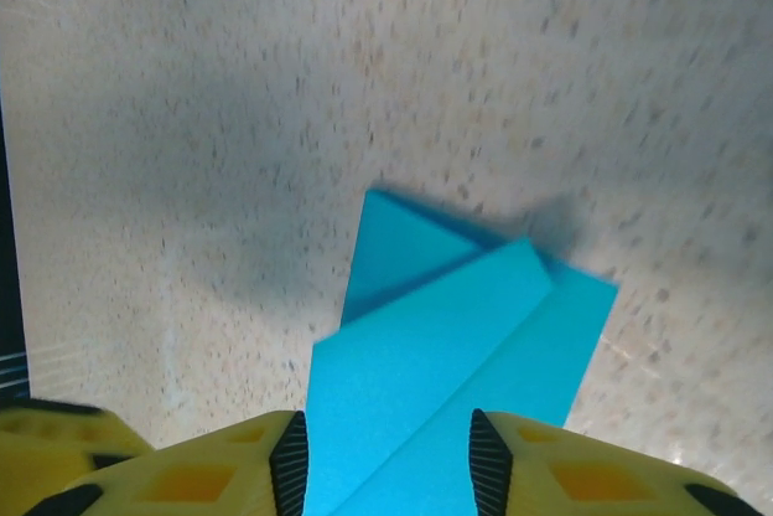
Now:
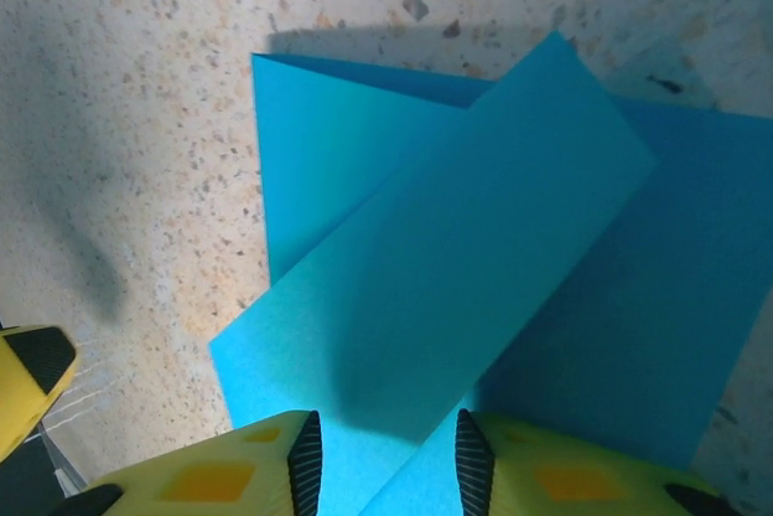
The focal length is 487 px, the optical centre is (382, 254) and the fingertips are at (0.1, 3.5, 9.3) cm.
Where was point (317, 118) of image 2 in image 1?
[399, 230]
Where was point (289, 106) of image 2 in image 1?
[383, 220]
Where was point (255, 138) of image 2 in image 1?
[355, 231]
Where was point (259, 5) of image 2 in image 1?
[375, 163]
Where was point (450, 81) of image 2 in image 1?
[473, 228]
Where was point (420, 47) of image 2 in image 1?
[462, 211]
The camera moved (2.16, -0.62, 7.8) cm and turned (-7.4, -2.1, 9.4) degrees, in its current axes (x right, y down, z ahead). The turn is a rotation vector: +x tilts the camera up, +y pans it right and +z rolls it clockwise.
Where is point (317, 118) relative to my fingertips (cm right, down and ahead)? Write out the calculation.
In image 1: (399, 230)
Lens distortion: small
Without the rotation = (399, 230) rotated by (7.4, 2.1, -9.4) degrees = (408, 162)
Disparity in x = 408 - 317 = 91 px
Pixels from centre = 408 - 382 = 26 px
Depth = (focal length · move right - pixels from centre · move ahead) / disparity = (487 · 2.16 - 26 · 7.8) / 91 = (1051.92 - 202.8) / 91 = 849.12 / 91 = 9.3 cm
Right of the camera = (x - centre x) · depth / focal length = (317 - 382) · 9.3 / 487 = -1.2 cm
Down from the camera = (y - centre y) · depth / focal length = (118 - 254) · 9.3 / 487 = -2.6 cm
Offset = (right, down, depth) - fingertips = (-1.2, -2.6, 9.3) - (0.1, 3.5, 9.3) = (-1.3, -6.1, 0.0) cm
Is that point where the fingertips would close? no
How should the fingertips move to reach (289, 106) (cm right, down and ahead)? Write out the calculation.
In image 1: (383, 220)
Lens distortion: small
Without the rotation = (383, 220) rotated by (7.4, 2.1, -9.4) degrees = (390, 155)
Disparity in x = 390 - 289 = 101 px
Pixels from centre = 390 - 382 = 8 px
Depth = (focal length · move right - pixels from centre · move ahead) / disparity = (487 · 2.16 - 8 · 7.8) / 101 = (1051.92 - 62.4) / 101 = 989.52 / 101 = 9.8 cm
Right of the camera = (x - centre x) · depth / focal length = (289 - 382) · 9.8 / 487 = -1.9 cm
Down from the camera = (y - centre y) · depth / focal length = (106 - 254) · 9.8 / 487 = -3.0 cm
Offset = (right, down, depth) - fingertips = (-1.9, -3.0, 9.8) - (0.1, 3.5, 9.3) = (-2.0, -6.5, 0.5) cm
Is that point where the fingertips would close? no
